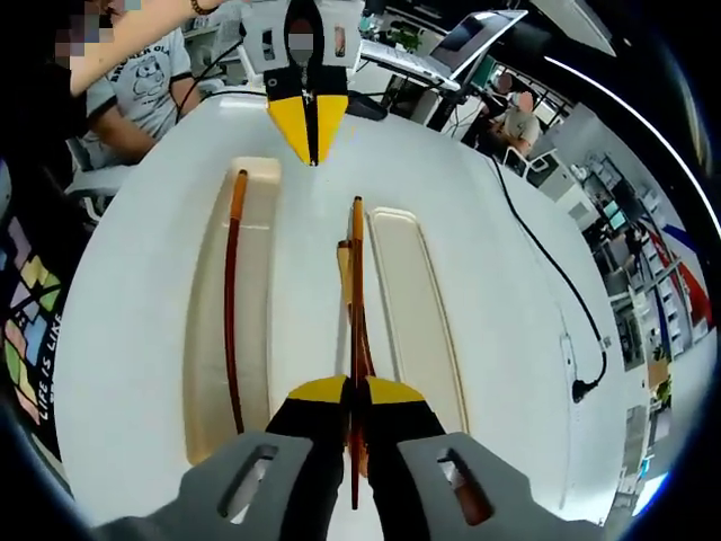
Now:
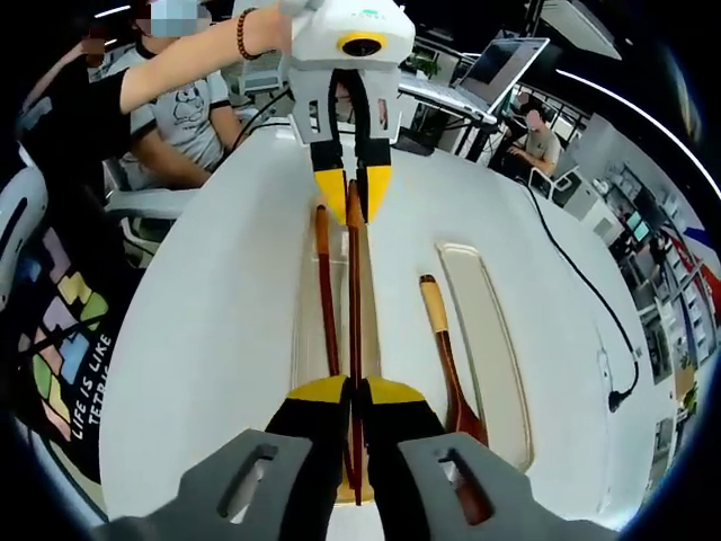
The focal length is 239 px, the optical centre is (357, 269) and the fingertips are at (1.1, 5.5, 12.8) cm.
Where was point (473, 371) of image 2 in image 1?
[393, 348]
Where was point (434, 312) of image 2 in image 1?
[346, 281]
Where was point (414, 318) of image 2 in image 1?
[328, 291]
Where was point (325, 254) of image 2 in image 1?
[236, 219]
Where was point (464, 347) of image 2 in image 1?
[384, 321]
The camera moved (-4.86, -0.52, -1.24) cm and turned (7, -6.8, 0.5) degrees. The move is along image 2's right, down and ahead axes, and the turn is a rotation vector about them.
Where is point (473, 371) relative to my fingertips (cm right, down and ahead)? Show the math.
In image 1: (393, 348)
Lens distortion: too large to triangulate
Depth by eye ~ 16.4 cm
Right of the camera ~ 9.4 cm
Down from the camera ~ 8.2 cm
Offset = (right, down, depth) - fingertips = (9.4, 8.2, 16.4) - (1.1, 5.5, 12.8) = (8.3, 2.7, 3.6) cm
Between the fingers? no
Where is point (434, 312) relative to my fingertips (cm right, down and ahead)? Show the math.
In image 1: (346, 281)
Lens distortion: small
Corrected for the turn = (346, 281) rotated by (-7, 6.8, -0.5) degrees = (375, 311)
Disparity in x = 375 - 434 = -59 px
Pixels from centre = 375 - 357 = 18 px
Depth = (focal length * move right - pixels from centre * move ahead) / disparity = (239 * (-4.86) - 18 * (-1.24)) / (-59) = (-1161.54 - (-22.32)) / (-59) = -1139.22 / (-59) = 19.3 cm
Right of the camera ~ 6.5 cm
Down from the camera ~ 3.6 cm
Offset = (right, down, depth) - fingertips = (6.5, 3.6, 19.3) - (1.1, 5.5, 12.8) = (5.4, -1.9, 6.5) cm
Between the fingers? no
